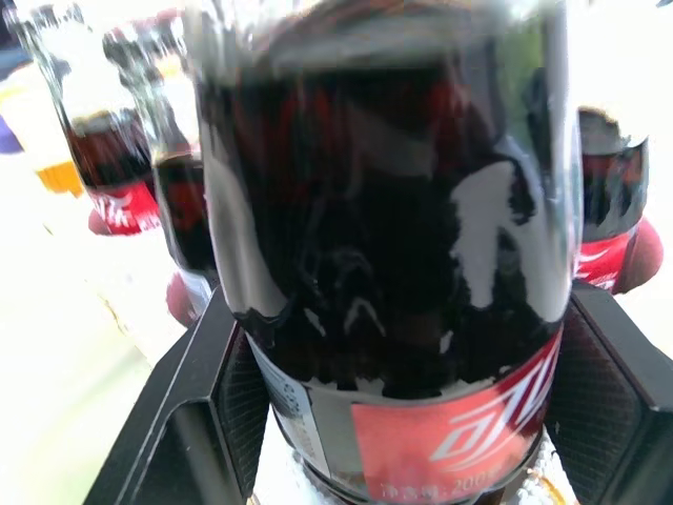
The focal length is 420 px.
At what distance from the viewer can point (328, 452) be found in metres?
0.064

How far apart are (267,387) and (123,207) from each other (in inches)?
6.12

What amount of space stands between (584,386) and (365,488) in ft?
0.127

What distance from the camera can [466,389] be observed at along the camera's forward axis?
54 mm

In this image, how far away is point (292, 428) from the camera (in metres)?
0.067

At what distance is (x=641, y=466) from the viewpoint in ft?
0.186

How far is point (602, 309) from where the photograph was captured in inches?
2.66

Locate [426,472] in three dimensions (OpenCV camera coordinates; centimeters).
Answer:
(1.4, 3.2, 6.0)

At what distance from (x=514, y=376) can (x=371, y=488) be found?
0.029 m

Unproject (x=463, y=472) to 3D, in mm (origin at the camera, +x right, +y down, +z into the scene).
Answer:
(19, 33, 61)

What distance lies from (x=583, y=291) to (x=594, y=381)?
1.6 centimetres

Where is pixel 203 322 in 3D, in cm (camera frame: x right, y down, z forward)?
(-2.2, 1.2, 7.0)

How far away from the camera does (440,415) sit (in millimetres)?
55

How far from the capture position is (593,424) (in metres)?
0.064

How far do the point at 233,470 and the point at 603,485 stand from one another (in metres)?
0.057

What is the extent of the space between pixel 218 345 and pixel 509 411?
44 mm

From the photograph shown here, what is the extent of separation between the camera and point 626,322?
0.213 ft

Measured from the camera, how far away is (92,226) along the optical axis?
0.642ft
